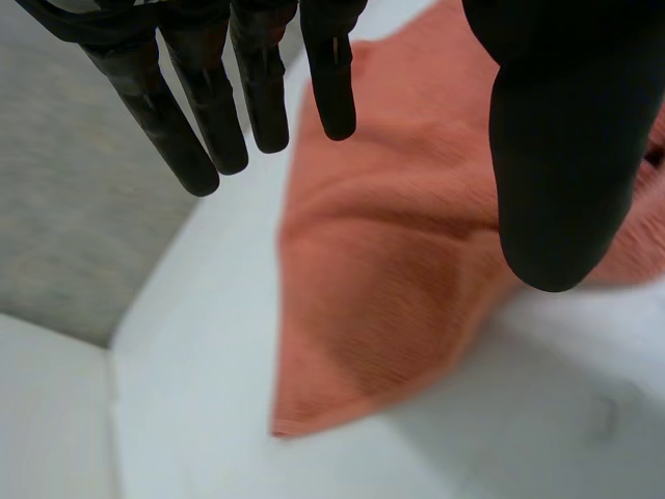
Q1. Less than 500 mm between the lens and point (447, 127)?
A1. yes

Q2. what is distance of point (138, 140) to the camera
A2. 55.2 cm

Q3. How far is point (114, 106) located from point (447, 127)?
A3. 45.7 cm

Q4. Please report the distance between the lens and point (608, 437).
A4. 13.7 cm

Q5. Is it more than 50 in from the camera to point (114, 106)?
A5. no

